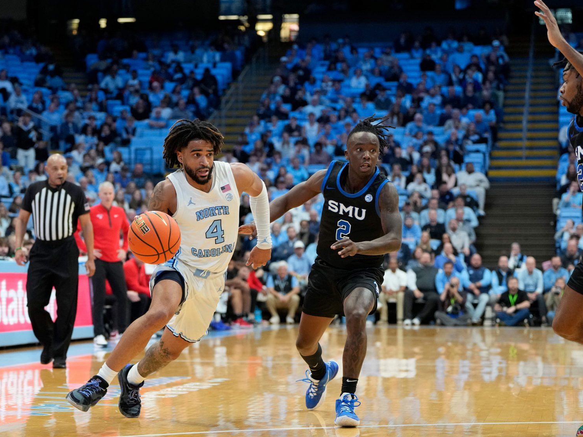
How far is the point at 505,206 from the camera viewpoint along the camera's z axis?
19573mm

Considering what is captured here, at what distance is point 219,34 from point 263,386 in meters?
21.0

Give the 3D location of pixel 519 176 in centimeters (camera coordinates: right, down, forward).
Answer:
(549, -102, 2064)

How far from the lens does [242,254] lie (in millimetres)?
16671

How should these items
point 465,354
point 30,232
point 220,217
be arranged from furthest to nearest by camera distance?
point 30,232 → point 465,354 → point 220,217

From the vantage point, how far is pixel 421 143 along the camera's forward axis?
65.6ft

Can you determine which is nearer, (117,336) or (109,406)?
(109,406)

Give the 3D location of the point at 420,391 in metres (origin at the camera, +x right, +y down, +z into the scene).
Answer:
(1.08, 1.45, 7.16)

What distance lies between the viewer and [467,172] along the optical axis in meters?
19.1

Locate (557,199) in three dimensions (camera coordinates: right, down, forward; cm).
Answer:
(575, -41, 1853)

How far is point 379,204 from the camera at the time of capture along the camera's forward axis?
591cm

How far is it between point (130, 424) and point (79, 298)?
22.6 feet

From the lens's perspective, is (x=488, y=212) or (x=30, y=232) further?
(x=488, y=212)

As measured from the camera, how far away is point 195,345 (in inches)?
461

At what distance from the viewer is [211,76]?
964 inches

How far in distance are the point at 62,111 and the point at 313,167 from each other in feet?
25.0

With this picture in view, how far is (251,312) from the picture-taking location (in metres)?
16.8

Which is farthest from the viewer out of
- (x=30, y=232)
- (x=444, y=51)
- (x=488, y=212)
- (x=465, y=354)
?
(x=444, y=51)

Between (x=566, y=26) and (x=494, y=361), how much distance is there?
1848 centimetres

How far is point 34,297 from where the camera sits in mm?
8558

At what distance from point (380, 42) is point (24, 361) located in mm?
19051

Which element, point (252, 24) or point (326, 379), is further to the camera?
point (252, 24)

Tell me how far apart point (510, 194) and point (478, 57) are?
4817mm
